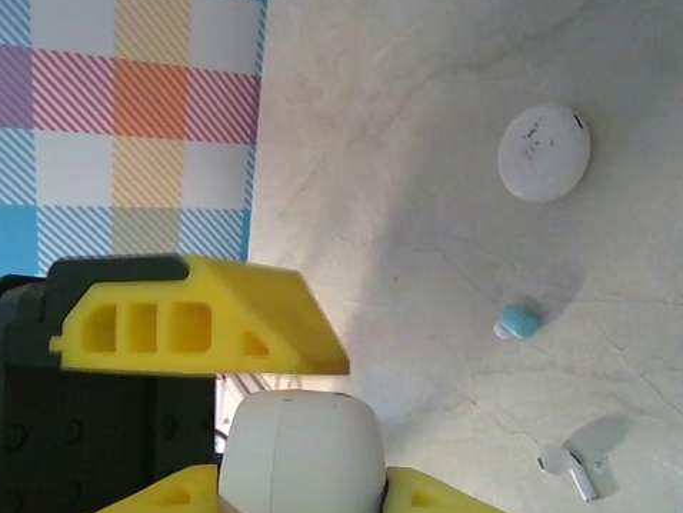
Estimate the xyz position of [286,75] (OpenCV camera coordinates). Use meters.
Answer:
(-0.060, -0.193, 0.608)

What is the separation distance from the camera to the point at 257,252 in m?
0.689

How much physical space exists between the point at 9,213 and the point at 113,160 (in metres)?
0.136

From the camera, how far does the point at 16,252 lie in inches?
25.26

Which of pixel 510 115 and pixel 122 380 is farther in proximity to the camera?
pixel 510 115

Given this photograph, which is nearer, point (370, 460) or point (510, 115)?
point (370, 460)

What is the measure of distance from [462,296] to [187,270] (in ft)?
0.910

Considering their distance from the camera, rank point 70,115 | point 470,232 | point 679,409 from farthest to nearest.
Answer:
point 70,115
point 470,232
point 679,409

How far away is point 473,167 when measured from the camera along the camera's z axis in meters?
0.361

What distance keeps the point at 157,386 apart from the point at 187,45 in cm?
61.0

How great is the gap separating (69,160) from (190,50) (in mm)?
198

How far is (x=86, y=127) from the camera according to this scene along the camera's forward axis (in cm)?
64.6

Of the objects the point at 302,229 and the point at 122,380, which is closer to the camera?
the point at 122,380

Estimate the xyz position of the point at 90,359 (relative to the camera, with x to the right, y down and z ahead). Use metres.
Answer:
(-0.056, 0.023, 0.119)

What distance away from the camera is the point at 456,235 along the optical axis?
1.228ft

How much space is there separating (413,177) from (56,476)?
0.325 m

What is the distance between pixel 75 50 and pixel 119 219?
199mm

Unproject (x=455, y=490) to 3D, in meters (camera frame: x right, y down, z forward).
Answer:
(0.016, 0.034, 0.081)

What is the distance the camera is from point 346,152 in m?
0.498

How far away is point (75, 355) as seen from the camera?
12.1 cm

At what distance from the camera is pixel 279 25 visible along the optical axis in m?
0.622

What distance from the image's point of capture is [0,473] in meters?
0.128

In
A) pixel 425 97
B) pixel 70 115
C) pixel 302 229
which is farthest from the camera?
pixel 70 115
